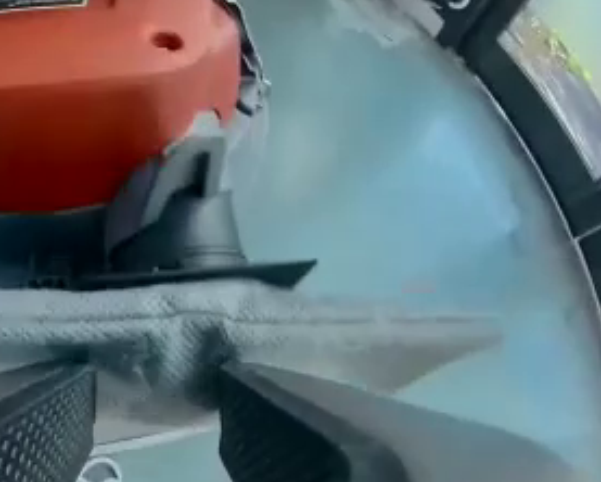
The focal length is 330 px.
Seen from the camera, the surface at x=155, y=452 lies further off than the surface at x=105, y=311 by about 28 centimeters.
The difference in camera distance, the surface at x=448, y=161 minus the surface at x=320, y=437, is 80 centimeters.
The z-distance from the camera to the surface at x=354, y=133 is 76 centimeters.
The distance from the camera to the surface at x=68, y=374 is 8 centimeters.
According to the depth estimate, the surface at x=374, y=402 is 9 centimeters from the camera.
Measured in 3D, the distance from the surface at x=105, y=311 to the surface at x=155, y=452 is 40 centimeters.
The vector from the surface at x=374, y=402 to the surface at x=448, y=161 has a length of 89 centimeters.
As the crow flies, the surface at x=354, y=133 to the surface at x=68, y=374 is 77 centimeters.
